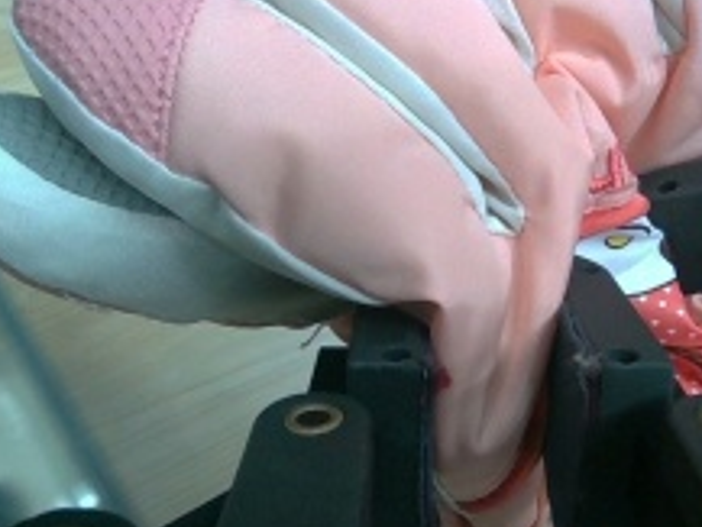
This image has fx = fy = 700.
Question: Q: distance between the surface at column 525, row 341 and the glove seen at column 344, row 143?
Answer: 0.033 meters.

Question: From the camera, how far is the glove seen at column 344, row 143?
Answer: 0.070 meters.

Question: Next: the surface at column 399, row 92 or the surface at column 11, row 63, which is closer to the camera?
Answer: The surface at column 399, row 92.

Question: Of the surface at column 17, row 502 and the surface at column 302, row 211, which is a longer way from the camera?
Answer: The surface at column 17, row 502.

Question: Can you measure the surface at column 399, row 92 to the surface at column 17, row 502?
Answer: 0.234 meters.

